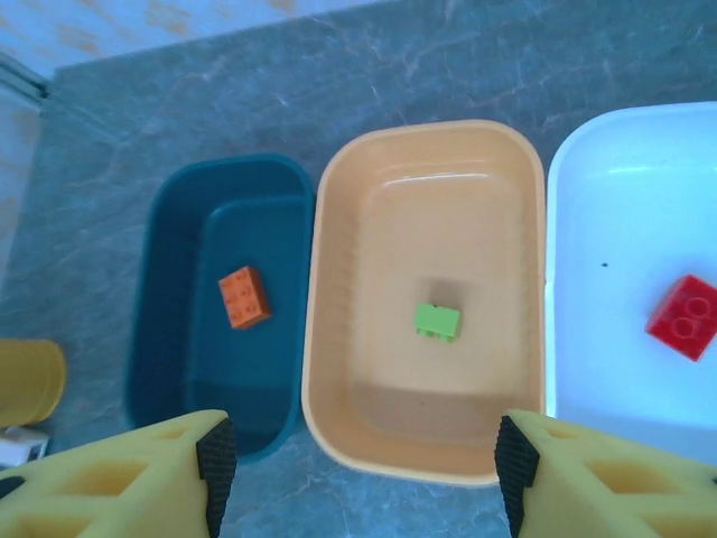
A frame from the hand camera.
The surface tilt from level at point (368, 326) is 1 deg.
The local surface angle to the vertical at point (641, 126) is 14 deg.
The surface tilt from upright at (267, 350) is 89 deg.
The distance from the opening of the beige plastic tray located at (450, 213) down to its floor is 6.3 centimeters.
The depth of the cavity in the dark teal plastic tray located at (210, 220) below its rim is 6.3 centimeters.
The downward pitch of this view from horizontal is 67 deg.
